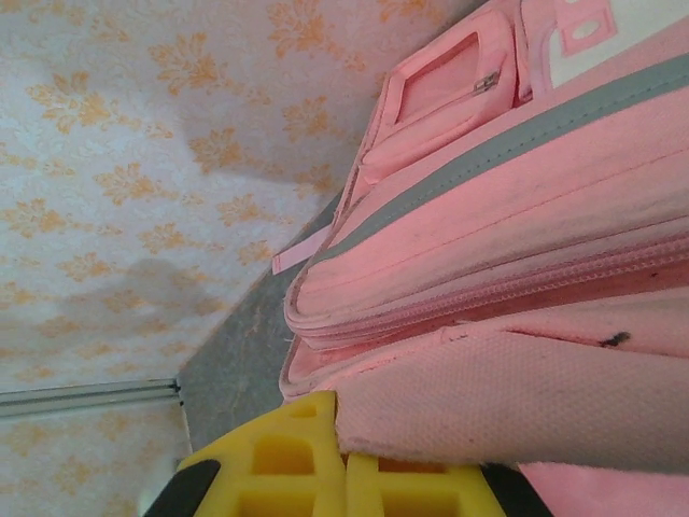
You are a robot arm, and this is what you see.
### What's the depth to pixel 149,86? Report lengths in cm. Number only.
33.7

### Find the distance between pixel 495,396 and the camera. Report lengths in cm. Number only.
5.8

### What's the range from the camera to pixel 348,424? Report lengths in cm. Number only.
7.3

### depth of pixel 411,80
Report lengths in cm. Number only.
38.1

